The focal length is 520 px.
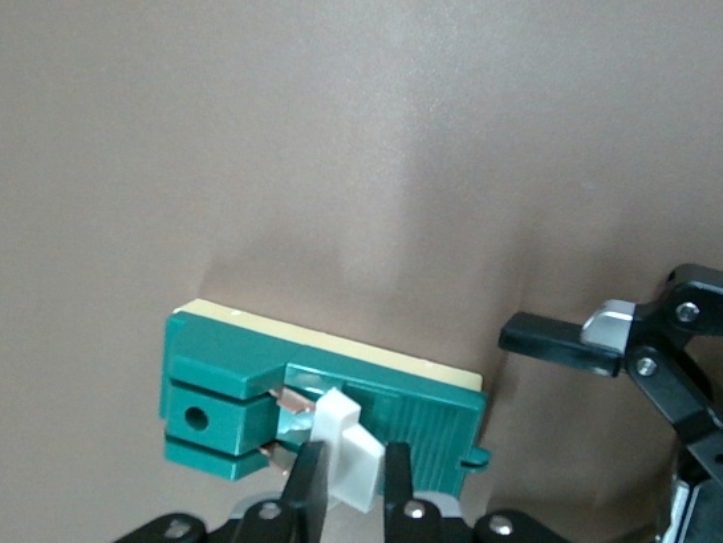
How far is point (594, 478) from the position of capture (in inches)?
7.22

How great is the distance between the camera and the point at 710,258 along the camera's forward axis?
0.524 ft

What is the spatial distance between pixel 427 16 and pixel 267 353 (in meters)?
0.122

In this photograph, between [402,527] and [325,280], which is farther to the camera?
[325,280]

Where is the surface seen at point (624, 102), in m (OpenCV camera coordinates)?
(0.082, -0.053, 0.158)

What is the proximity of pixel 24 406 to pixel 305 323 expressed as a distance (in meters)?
0.150

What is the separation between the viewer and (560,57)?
0.525ft

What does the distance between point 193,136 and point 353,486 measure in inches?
5.41

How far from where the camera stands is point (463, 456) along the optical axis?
16.6 cm

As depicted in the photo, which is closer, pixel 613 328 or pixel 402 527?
pixel 402 527

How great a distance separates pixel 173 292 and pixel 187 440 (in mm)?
66

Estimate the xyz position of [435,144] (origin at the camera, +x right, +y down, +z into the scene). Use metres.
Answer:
(0.025, -0.043, 0.174)

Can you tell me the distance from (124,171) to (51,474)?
0.506 feet

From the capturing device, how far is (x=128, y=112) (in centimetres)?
20.1

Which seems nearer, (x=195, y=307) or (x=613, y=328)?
(x=613, y=328)

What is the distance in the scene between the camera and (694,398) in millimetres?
133

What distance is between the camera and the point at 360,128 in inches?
7.08

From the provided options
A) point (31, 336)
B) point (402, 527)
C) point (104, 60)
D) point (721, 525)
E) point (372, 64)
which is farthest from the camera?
point (31, 336)

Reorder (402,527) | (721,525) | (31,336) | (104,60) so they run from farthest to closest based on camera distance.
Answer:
(31,336)
(104,60)
(721,525)
(402,527)

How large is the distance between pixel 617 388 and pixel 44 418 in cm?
25.0

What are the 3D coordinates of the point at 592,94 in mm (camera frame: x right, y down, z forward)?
(73, -56, 160)

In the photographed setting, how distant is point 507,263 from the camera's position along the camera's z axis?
17.6cm

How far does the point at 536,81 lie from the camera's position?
163 mm
